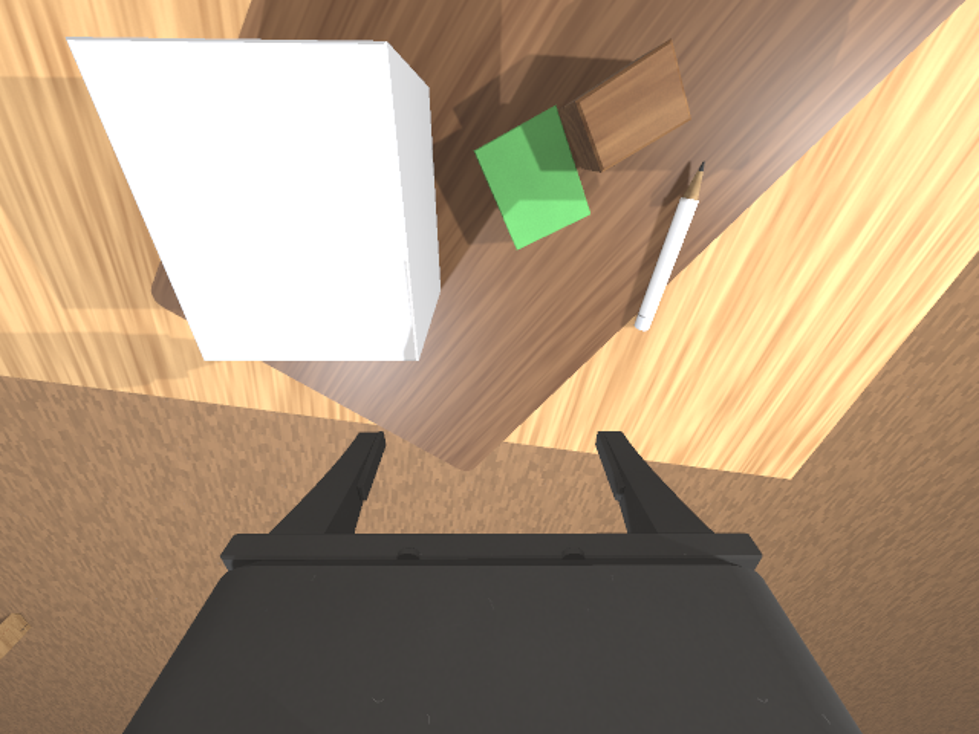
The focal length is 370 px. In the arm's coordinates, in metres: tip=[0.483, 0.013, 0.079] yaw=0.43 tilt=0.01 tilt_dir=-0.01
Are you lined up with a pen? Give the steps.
Pen: at (669, 251)
Spot straight below the gripper: (488, 311)
Error right in the image ≈ 0.096 m
Error up in the image ≈ 0.036 m
Image right, in the arm's axes = (cos(yaw), sin(yaw)) = (cos(0.43), sin(0.43)) = (0.909, 0.417)
Image up, in the arm's axes = (-sin(yaw), cos(yaw)) = (-0.417, 0.909)
Move = error right · image right + error up · image up = 0.096 · (0.909, 0.417) + 0.036 · (-0.417, 0.909) = (0.072, 0.073) m
New position = tip + move = (0.483, 0.013) + (0.072, 0.073) = (0.555, 0.086) m
Distance to move = √(0.072² + 0.073²) = 0.103 m
Lined up (within 0.02 m)? 0.103 ≥ 0.02, so no
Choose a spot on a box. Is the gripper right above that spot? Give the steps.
Box: at (279, 188)
Spot straight below the gripper: (488, 311)
Error right in the image ≈ -0.064 m
Error up in the image ≈ 0.073 m
Image right, in the arm's axes = (cos(yaw), sin(yaw)) = (cos(0.43), sin(0.43)) = (0.909, 0.417)
Image up, in the arm's axes = (-sin(yaw), cos(yaw)) = (-0.417, 0.909)
Move = error right · image right + error up · image up = -0.064 · (0.909, 0.417) + 0.073 · (-0.417, 0.909) = (-0.089, 0.040) m
New position = tip + move = (0.483, 0.013) + (-0.089, 0.040) = (0.394, 0.053) m
Distance to move = √((-0.089)² + 0.040²) = 0.098 m
Lined up (within 0.02 m)? 0.098 ≥ 0.02, so no
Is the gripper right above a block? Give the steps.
Block: at (534, 178)
Spot straight below the gripper: (488, 311)
Error right in the image ≈ 0.021 m
Error up in the image ≈ 0.073 m
Image right, in the arm's axes = (cos(yaw), sin(yaw)) = (cos(0.43), sin(0.43)) = (0.909, 0.417)
Image up, in the arm's axes = (-sin(yaw), cos(yaw)) = (-0.417, 0.909)
Move = error right · image right + error up · image up = 0.021 · (0.909, 0.417) + 0.073 · (-0.417, 0.909) = (-0.011, 0.075) m
New position = tip + move = (0.483, 0.013) + (-0.011, 0.075) = (0.472, 0.088) m
Distance to move = √((-0.011)² + 0.075²) = 0.076 m
Lined up (within 0.02 m)? 0.076 ≥ 0.02, so no
